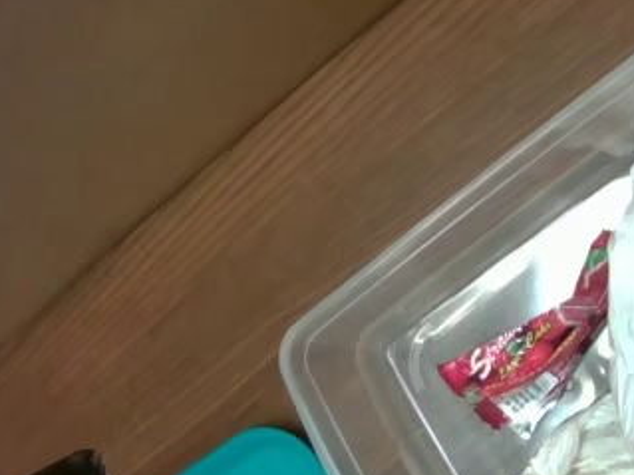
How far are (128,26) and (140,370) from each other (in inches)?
10.14

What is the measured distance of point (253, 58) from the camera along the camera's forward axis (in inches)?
16.99

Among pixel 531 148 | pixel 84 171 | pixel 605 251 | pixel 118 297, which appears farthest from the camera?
pixel 118 297

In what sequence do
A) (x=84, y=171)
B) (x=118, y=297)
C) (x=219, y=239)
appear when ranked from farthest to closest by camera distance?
(x=118, y=297), (x=219, y=239), (x=84, y=171)

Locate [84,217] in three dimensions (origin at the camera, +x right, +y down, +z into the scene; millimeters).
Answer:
(-164, -14, 495)

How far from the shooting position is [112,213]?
50.6 centimetres

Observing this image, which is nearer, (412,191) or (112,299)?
(412,191)

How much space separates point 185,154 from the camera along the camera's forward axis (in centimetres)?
48.3

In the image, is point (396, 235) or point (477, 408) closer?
point (477, 408)

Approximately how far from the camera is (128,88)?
40.8 centimetres

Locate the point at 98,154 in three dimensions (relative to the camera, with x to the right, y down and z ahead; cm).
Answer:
(-13.8, -5.4, 44.4)

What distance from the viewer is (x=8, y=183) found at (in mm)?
433

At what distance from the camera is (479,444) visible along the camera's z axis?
0.365 m

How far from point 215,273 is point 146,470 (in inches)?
6.05

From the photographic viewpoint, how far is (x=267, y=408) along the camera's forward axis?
0.448 m

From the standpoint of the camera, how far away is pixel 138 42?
38.3 cm

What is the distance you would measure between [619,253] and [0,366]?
0.515m

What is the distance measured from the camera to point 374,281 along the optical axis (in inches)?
11.98

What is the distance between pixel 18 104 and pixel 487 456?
12.94 inches

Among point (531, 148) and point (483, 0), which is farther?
point (483, 0)

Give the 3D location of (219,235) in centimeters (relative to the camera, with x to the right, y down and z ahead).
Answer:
(-6.8, -0.1, 49.0)

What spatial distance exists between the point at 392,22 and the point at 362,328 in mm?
212

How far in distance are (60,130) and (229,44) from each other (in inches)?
4.44
